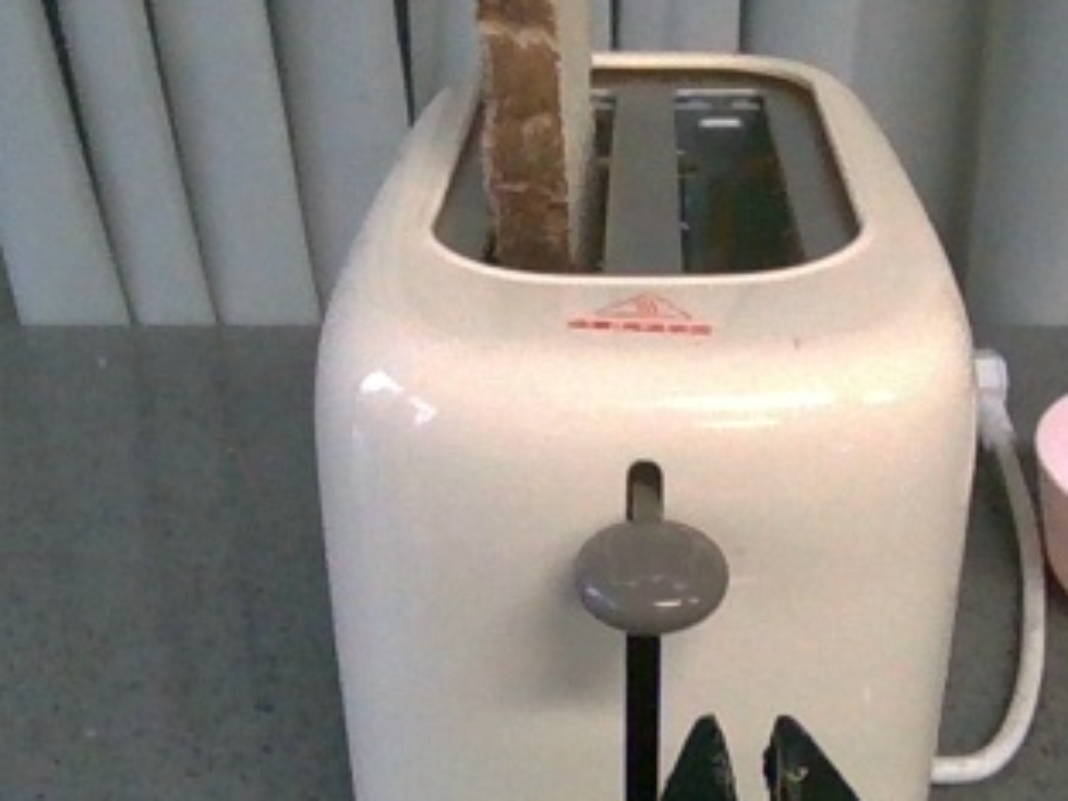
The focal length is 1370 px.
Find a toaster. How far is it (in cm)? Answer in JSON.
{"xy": [645, 491], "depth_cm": 22.0}
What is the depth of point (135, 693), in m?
0.397
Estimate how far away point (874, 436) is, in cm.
22.6
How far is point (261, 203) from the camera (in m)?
0.582
